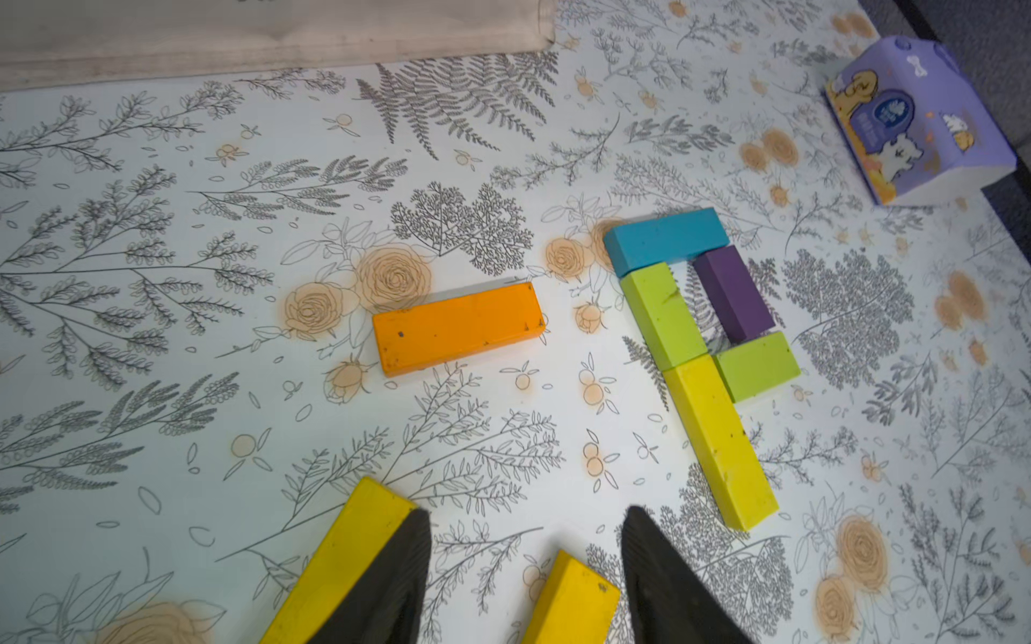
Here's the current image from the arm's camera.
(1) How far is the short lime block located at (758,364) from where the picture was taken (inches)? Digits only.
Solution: 9.1
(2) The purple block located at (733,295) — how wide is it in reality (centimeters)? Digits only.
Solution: 3.2
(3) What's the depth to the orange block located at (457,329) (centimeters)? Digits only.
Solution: 18.8
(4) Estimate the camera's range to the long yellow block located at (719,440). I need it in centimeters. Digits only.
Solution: 20.8
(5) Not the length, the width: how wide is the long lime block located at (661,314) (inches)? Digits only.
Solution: 1.3
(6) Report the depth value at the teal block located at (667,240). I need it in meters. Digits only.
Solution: 0.243
